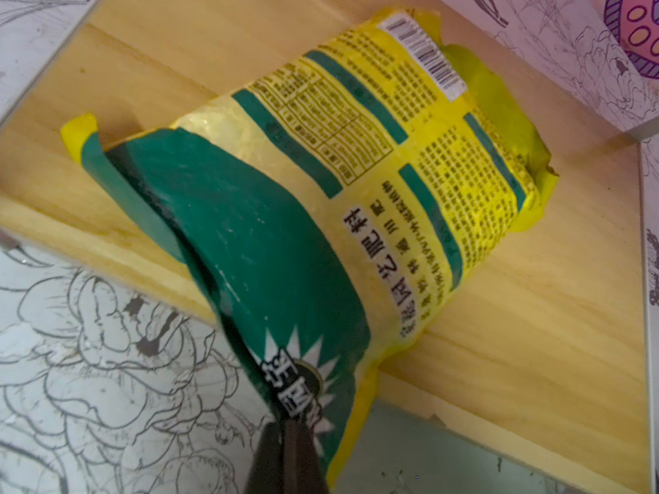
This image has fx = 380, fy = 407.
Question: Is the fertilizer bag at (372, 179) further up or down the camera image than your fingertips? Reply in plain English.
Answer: The fertilizer bag at (372, 179) is further up in the camera image.

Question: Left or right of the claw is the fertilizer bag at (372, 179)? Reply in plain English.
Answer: To grasp the fertilizer bag at (372, 179), the jaws have to slide right.

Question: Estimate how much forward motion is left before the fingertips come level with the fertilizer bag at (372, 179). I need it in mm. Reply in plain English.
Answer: Moving straight along its axis, the tool tip reaches the level of the fertilizer bag at (372, 179) after 54 mm.

